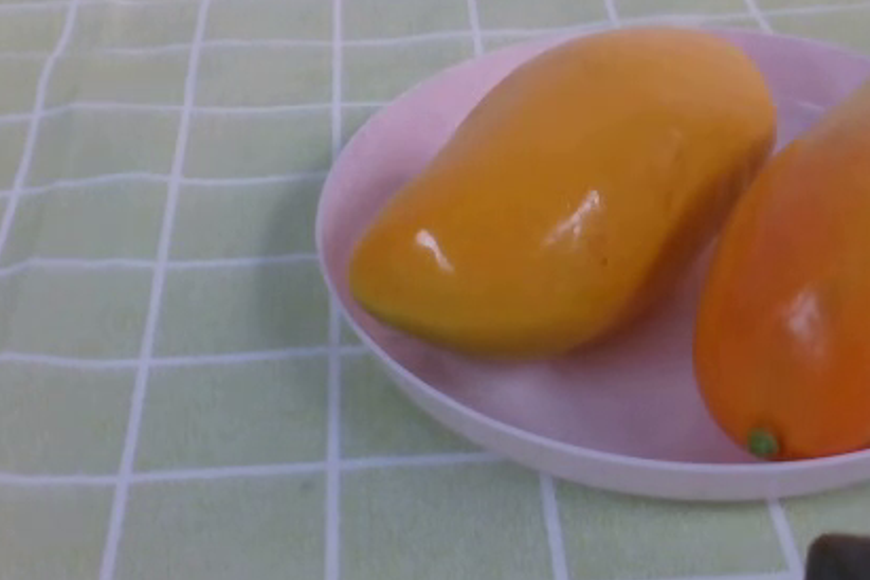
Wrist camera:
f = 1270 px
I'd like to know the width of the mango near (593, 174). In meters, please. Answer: Just about 0.062 m.
